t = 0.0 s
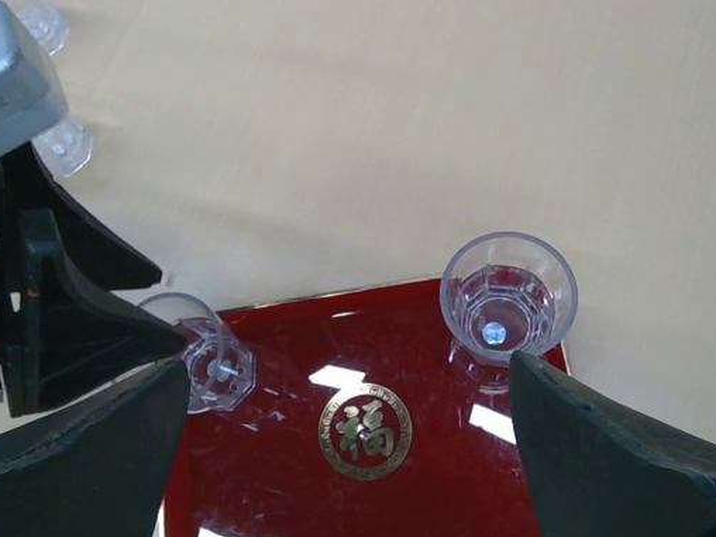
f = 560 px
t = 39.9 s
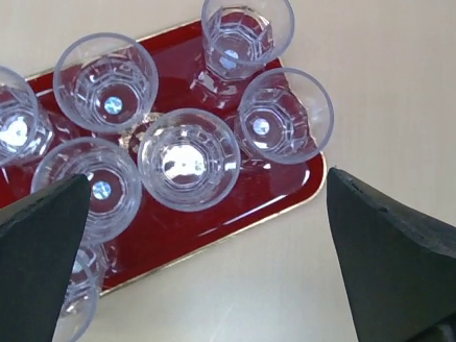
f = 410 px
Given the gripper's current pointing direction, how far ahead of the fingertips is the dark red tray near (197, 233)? 6.1 cm.
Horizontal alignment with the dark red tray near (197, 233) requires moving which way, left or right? Left.
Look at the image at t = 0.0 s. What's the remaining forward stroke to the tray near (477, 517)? 2.1 cm.
